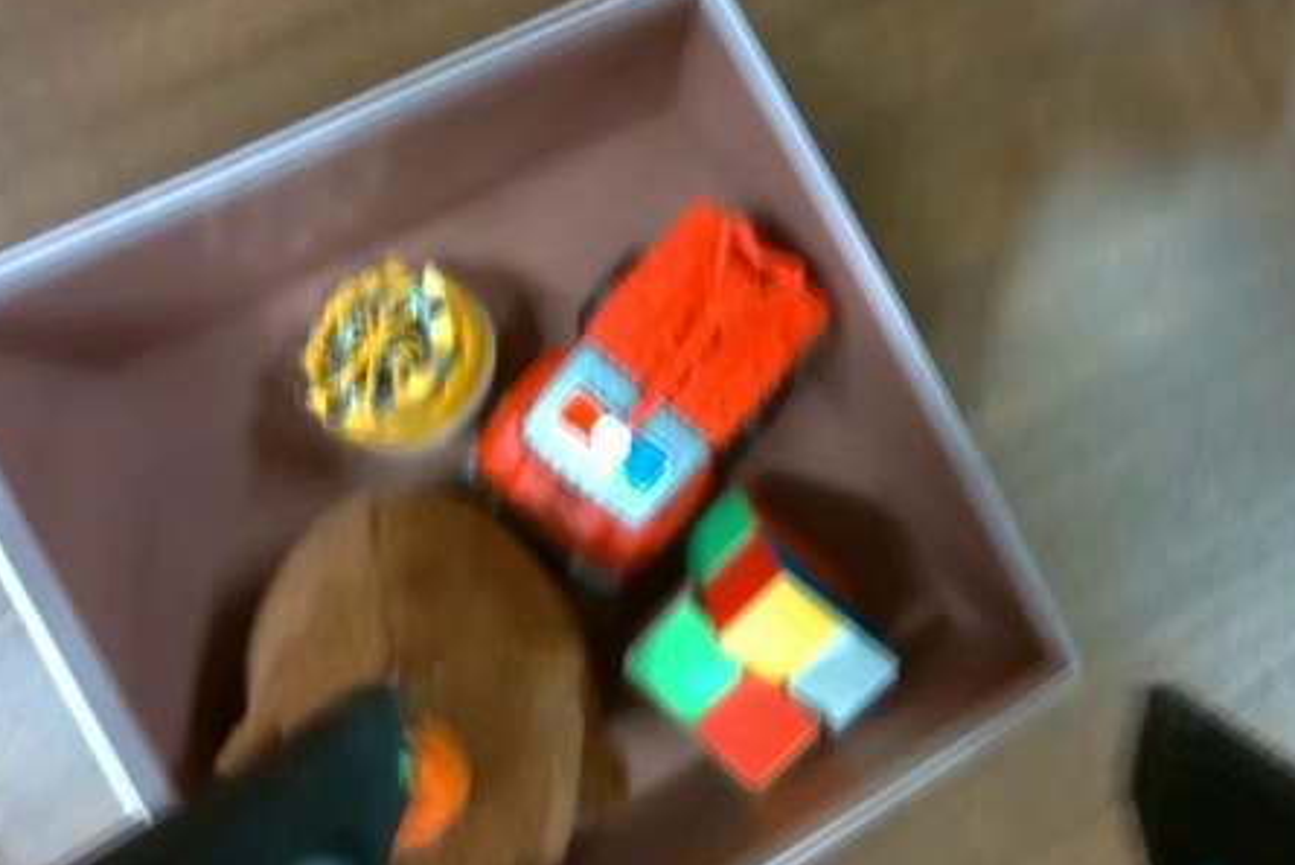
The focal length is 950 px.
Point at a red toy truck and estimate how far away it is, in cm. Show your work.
Location: (612, 426)
Edges: (542, 527), (764, 246)
Size in pixels = sqrt((764 - 542)^2 + (527 - 246)^2) = 358 px
Physical size ≈ 9.2 cm
Depth = focal length * physical size / size in pixels = 950 * 9.2 / 358 = 24.4 cm
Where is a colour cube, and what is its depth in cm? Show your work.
Location: (760, 665)
Edges: (677, 720), (817, 580)
Size in pixels = sqrt((817 - 677)^2 + (720 - 580)^2) = 198 px
Physical size ≈ 5.1 cm
Depth = focal length * physical size / size in pixels = 950 * 5.1 / 198 = 24.5 cm
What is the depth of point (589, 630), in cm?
28.9
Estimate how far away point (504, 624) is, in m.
0.215
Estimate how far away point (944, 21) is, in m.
0.328
